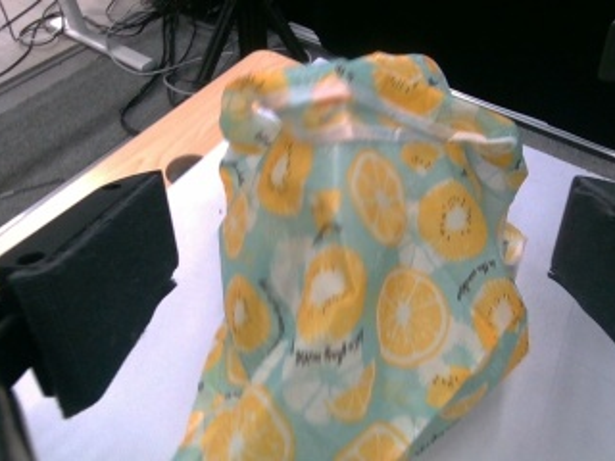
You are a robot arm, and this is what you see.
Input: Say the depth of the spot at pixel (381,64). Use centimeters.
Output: 20.5 centimeters
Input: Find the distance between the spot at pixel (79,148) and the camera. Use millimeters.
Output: 1344 millimeters
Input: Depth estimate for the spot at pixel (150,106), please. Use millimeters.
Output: 1485 millimeters
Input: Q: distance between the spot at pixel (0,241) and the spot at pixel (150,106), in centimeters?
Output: 119.3 centimeters
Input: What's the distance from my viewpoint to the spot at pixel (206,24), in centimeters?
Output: 183.7 centimeters
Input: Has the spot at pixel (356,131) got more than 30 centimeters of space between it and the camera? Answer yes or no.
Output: no
